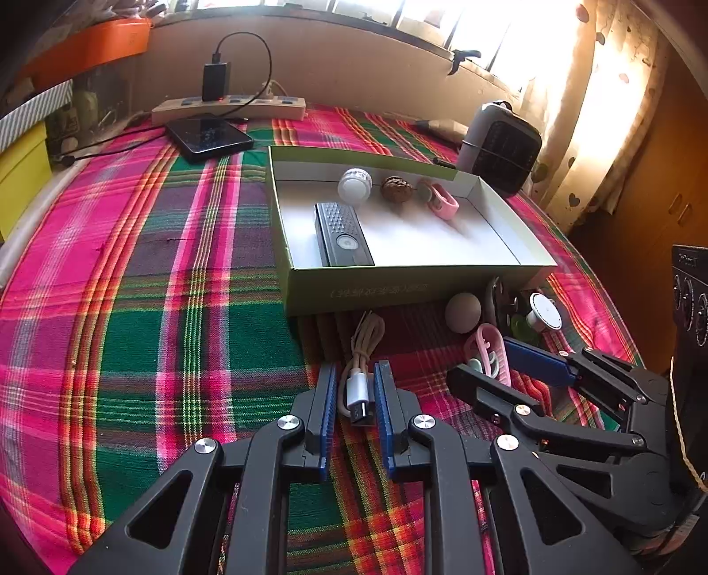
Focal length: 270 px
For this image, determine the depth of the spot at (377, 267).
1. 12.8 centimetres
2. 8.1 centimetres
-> 1
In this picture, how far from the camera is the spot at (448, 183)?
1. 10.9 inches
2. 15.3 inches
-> 1
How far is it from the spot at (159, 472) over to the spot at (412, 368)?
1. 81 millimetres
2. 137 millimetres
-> 2
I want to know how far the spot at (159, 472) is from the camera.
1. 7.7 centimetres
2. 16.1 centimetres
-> 1
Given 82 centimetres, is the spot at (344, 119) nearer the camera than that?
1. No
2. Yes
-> 2
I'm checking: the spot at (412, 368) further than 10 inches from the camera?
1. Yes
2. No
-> 2
